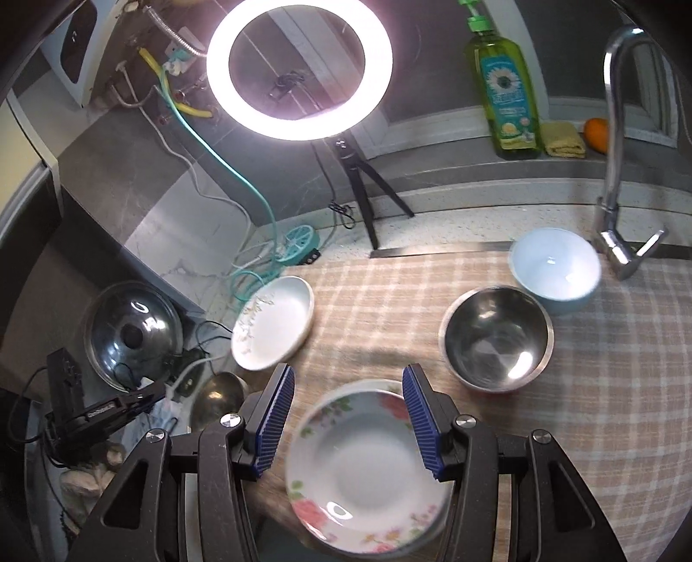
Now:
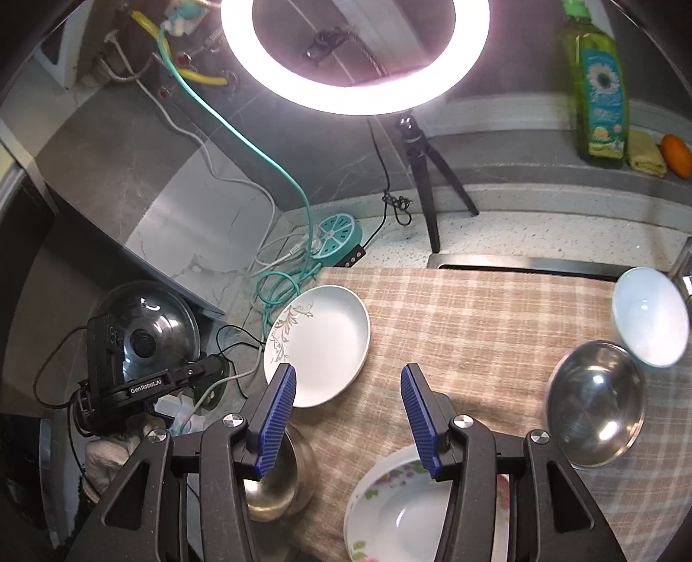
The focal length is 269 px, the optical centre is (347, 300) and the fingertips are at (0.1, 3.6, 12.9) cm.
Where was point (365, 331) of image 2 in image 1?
[310, 308]
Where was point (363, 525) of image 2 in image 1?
[298, 464]
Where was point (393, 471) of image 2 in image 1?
[324, 409]
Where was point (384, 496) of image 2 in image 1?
[317, 435]
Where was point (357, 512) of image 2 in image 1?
[293, 452]
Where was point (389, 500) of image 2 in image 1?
[323, 439]
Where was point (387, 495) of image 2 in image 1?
[320, 434]
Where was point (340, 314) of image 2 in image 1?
[293, 299]
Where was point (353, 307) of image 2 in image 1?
[303, 292]
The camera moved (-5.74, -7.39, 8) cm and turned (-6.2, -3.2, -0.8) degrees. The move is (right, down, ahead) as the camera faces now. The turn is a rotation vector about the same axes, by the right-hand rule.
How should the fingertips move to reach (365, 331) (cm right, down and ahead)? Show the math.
In image 1: (310, 308)
Lens distortion: small
Without the rotation = (310, 308) rotated by (6.2, 3.2, 0.8) degrees = (325, 278)
Parallax in y = 278 - 331 = -53 px
Pixels from centre = 278 - 300 = -22 px
Depth = (focal length · move down - pixels from centre · move ahead) / parallax = (269 · (-7.39) - (-22) · 8) / (-53) = (-1987.91 - (-176)) / (-53) = -1811.91 / (-53) = 34.2 cm
Right of the camera = (x - centre x) · depth / focal length = (365 - 347) · 34.2 / 269 = 2.3 cm
Down from the camera = (y - centre y) · depth / focal length = (331 - 300) · 34.2 / 269 = 3.9 cm
From the fingertips = (right, down, depth) - fingertips = (2.3, 3.9, 34.2) - (0.1, 3.6, 12.9) = (2.2, 0.3, 21.3) cm
Would the fingertips close on that exact spot? no
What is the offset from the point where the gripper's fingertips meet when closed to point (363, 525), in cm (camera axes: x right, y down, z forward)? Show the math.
In image 1: (298, 464)
Lens distortion: too large to triangulate
Depth by eye ≈ 20.1 cm
Right of the camera ≈ 1.6 cm
Down from the camera ≈ 23.0 cm
From the fingertips = (right, down, depth) - fingertips = (1.6, 23.0, 20.1) - (0.1, 3.6, 12.9) = (1.5, 19.4, 7.2) cm
Would the fingertips close on that exact spot? no
